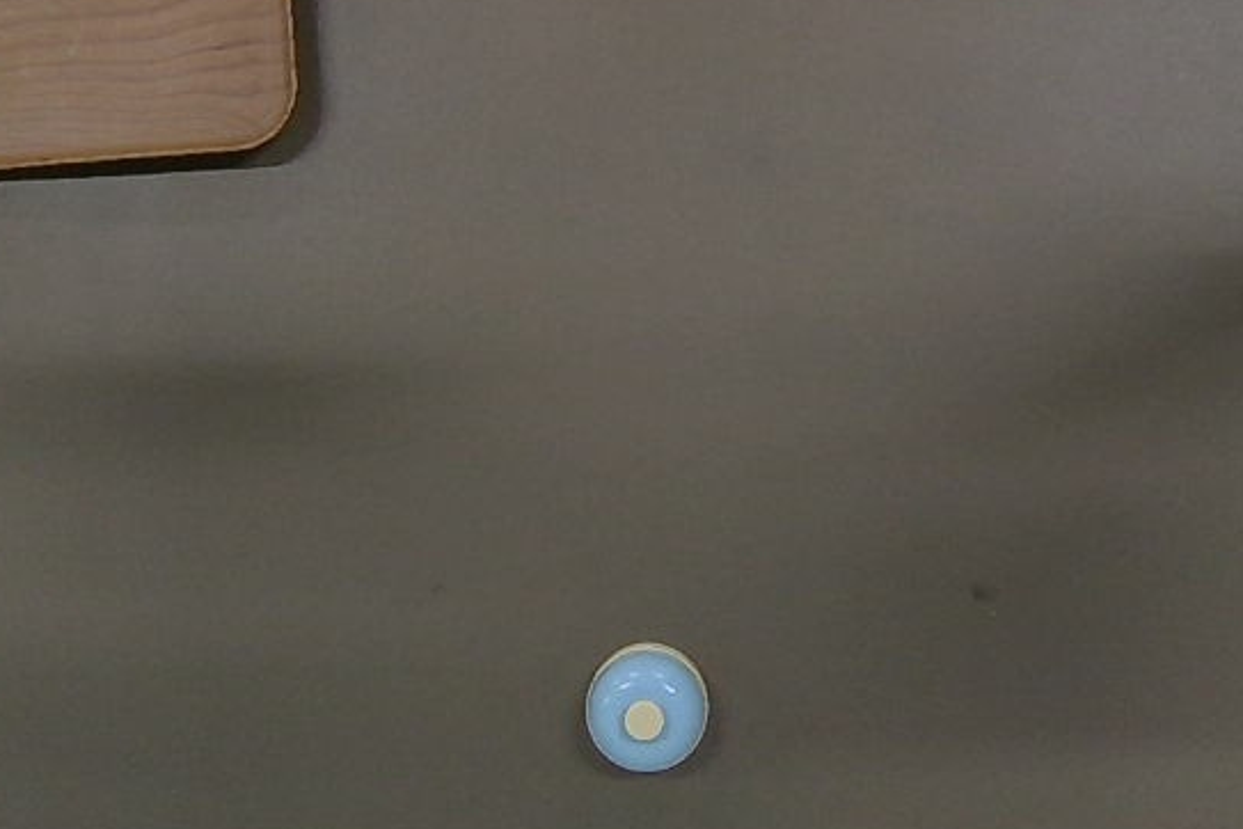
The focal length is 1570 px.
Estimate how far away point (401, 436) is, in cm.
84.2
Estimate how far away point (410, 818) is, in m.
0.821
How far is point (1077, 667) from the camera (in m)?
0.837
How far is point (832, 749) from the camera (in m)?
0.832
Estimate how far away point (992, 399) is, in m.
0.847
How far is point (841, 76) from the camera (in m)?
0.860
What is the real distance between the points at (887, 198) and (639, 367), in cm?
16.3
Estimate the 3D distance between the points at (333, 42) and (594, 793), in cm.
42.6
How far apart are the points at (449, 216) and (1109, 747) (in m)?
0.453
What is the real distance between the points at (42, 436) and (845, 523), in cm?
43.3
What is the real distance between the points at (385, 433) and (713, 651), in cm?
21.0
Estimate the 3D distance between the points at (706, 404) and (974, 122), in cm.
21.2
